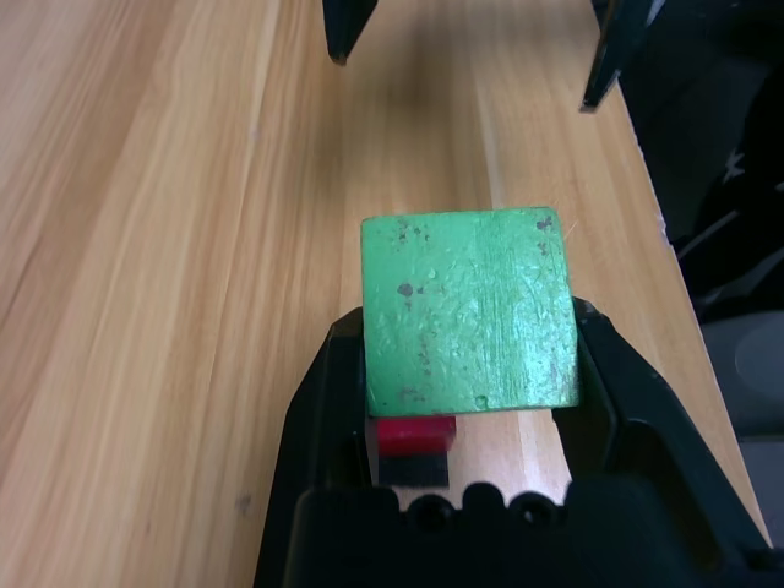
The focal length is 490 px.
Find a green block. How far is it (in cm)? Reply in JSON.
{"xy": [472, 330], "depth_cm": 9.5}
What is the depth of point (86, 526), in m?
0.190
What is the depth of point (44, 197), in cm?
27.1
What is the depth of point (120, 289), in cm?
24.4
